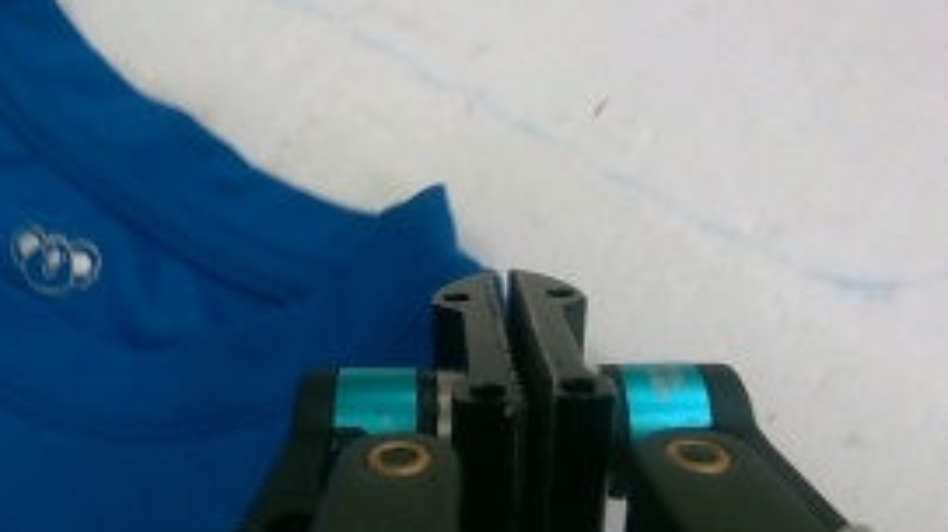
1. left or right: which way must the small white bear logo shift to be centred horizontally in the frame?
right
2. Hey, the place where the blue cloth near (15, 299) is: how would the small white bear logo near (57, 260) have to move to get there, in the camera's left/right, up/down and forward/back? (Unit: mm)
left 6 mm, down 7 mm, back 3 mm
